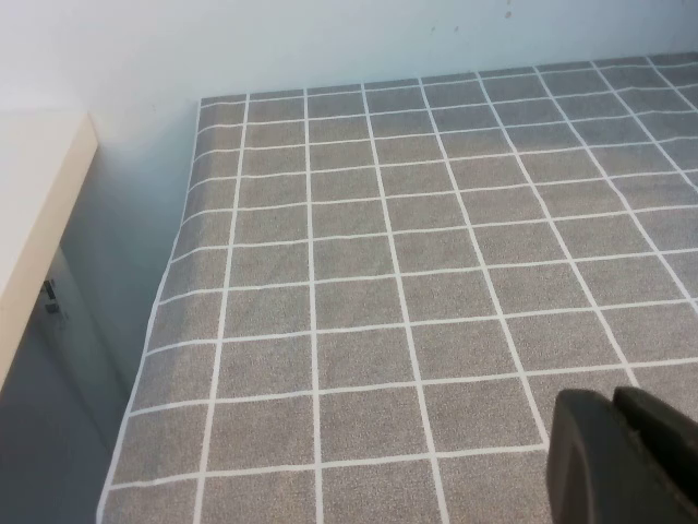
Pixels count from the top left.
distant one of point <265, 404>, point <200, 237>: point <200, 237>
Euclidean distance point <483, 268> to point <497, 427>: 10.9 cm
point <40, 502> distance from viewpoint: 62.5 cm
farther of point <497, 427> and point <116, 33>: point <116, 33>
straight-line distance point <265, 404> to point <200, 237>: 14.6 cm
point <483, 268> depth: 37.2 cm
